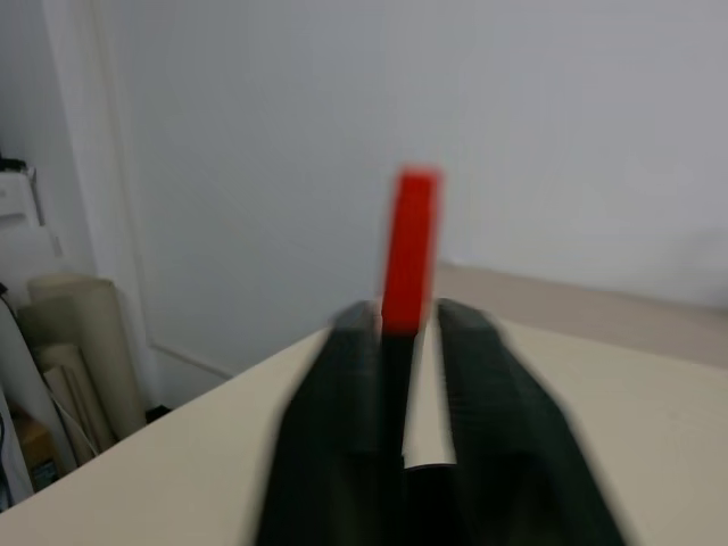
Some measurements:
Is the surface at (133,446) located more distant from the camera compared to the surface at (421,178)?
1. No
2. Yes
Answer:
2
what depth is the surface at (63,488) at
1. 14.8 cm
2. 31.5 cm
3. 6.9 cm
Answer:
2
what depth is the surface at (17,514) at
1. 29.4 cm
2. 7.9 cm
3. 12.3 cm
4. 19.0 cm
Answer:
1
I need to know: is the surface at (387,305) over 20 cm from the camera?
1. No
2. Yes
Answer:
1
